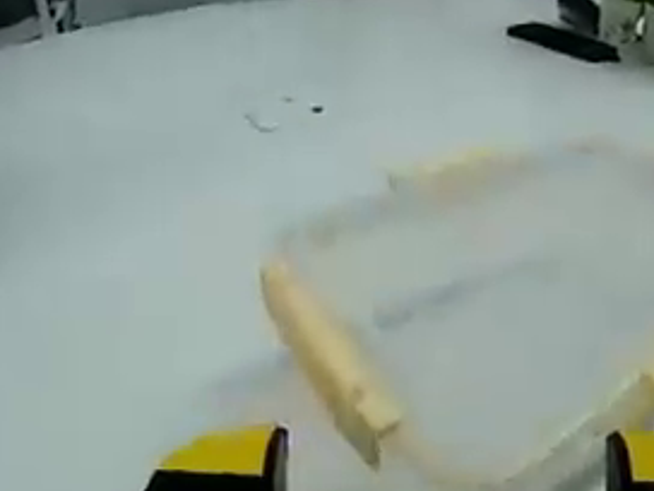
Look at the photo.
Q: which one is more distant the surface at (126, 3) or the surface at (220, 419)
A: the surface at (126, 3)
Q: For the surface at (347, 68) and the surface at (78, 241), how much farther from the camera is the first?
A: 24.0 centimetres
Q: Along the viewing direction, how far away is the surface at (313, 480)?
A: 16.5 centimetres
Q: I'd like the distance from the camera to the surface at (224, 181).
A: 33.0 centimetres
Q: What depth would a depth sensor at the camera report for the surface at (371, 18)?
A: 74.8 centimetres
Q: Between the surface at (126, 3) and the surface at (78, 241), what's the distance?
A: 76.3 centimetres
